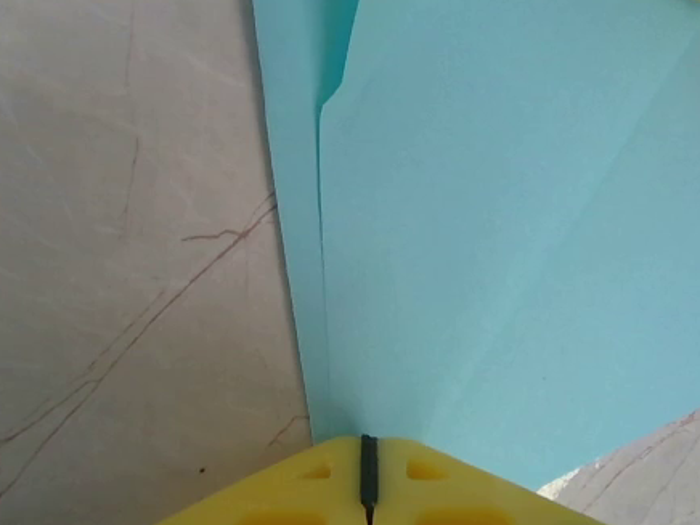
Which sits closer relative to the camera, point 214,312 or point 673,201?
point 214,312

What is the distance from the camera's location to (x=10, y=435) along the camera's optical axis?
0.247 feet

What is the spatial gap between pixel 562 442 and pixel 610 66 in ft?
0.223

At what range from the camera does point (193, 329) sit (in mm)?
83

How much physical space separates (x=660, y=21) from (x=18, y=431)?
122 millimetres

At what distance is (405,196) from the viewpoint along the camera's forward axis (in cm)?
9.4

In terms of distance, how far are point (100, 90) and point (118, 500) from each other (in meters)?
0.051

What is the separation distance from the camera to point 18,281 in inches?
2.89

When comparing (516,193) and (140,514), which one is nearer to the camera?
(140,514)

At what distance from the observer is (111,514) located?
0.081 meters

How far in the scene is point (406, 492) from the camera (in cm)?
7.5

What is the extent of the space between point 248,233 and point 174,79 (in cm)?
2.2

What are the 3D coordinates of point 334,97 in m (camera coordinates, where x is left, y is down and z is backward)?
(0.002, -0.023, -0.087)

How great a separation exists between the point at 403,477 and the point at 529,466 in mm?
43

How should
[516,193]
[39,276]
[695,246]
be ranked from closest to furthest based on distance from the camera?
[39,276], [516,193], [695,246]

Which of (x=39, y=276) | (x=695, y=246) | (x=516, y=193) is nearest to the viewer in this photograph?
(x=39, y=276)

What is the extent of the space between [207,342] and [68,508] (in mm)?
26

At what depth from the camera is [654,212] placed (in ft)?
0.389

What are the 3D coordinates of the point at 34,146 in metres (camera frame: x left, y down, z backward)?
(0.036, -0.013, -0.072)

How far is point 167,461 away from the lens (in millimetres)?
84

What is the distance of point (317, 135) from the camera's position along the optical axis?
0.087 meters

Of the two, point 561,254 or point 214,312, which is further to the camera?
point 561,254

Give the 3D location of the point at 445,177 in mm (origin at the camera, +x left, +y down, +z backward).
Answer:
(-15, -13, -96)
